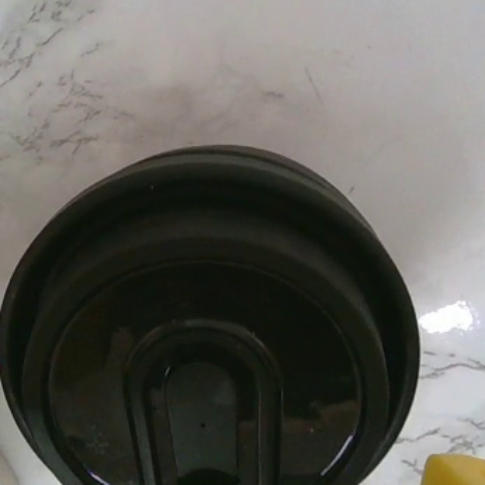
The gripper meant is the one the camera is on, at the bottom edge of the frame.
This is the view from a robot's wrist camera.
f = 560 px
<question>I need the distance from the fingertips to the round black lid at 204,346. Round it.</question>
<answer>2 centimeters</answer>
